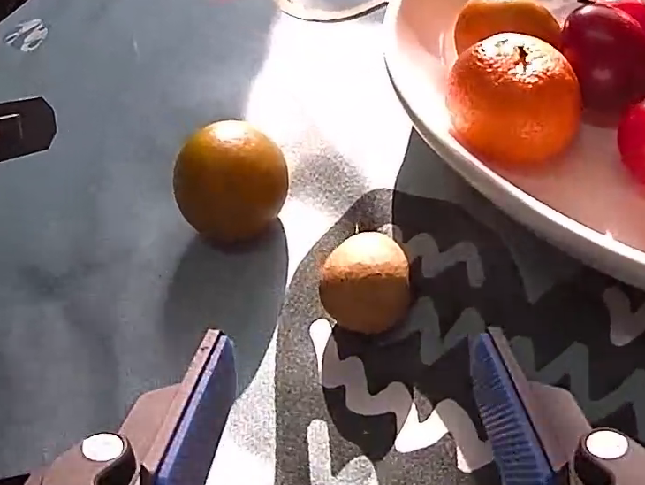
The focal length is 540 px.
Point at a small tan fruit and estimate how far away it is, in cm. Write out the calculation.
Pixel: (366, 283)
Edge pixels: (361, 232), (367, 335)
Apparent span = sqrt((367 - 361)^2 + (335 - 232)^2) = 103 px
Real span ≈ 2.8 cm
Distance from the camera = focal length * real span / apparent span = 540 * 2.8 / 103 = 14.7 cm
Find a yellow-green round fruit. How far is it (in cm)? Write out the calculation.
Pixel: (231, 181)
Edge pixels: (202, 236), (256, 128)
Apparent span = sqrt((256 - 202)^2 + (236 - 128)^2) = 121 px
Real span ≈ 3.9 cm
Distance from the camera = focal length * real span / apparent span = 540 * 3.9 / 121 = 17.4 cm
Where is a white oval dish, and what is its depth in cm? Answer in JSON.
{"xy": [436, 42], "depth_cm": 21.4}
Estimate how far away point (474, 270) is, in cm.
15.7
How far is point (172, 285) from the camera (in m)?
0.170
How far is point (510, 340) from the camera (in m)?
0.140
